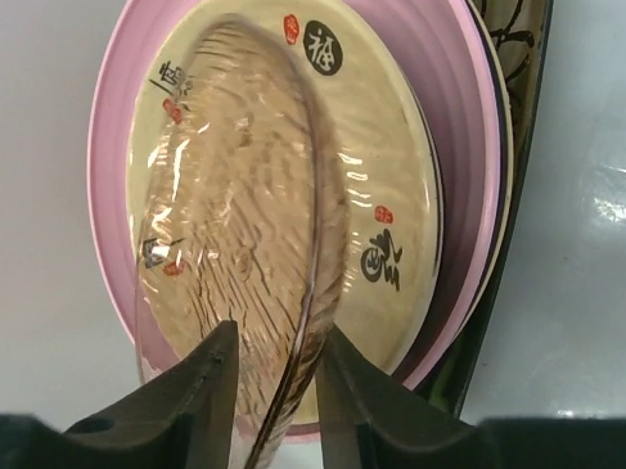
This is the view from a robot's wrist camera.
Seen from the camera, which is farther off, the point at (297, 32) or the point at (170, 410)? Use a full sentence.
Measured from the camera, the farther of the point at (297, 32) and the point at (170, 410) is the point at (297, 32).

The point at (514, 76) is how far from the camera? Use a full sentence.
From the lens, the point at (514, 76) is about 17 cm away.

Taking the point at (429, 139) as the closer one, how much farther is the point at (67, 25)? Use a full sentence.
Seen from the camera, the point at (67, 25) lies further off than the point at (429, 139) by about 12 cm.

